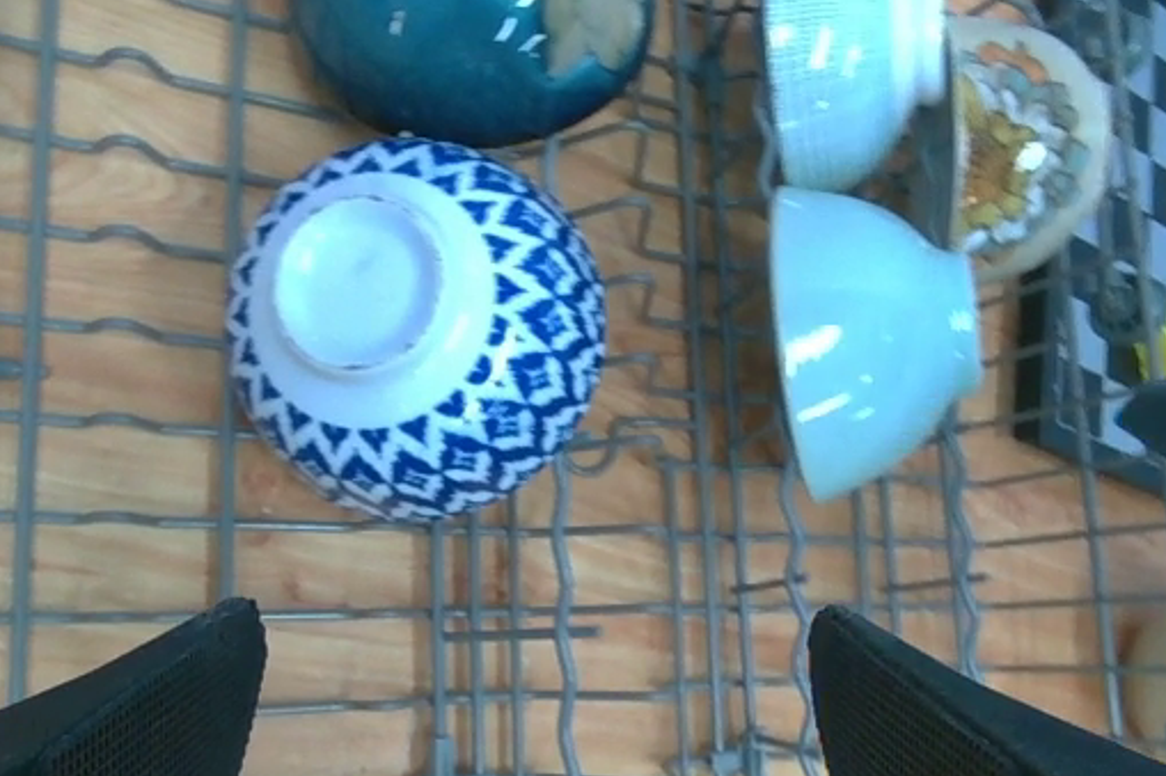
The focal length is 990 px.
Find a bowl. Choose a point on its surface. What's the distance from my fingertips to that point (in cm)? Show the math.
Where the fingertips would meet: pixel (530, 623), depth ≈ 14.9 cm
Bowl: pixel (413, 282), depth ≈ 25.3 cm
Forward = object depth - fingertip depth = 25.3 - 14.9 = 10.4 cm
Right of the fingertips ≈ -3.0 cm
Down from the fingertips ≈ -7.4 cm
Straight-line distance = √(forward² + right² + down²) = √(10.4² + (-3.0)² + (-7.4)²) = 13.1 cm
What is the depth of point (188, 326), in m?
0.316
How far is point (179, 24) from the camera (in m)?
0.326
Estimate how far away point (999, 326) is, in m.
0.506
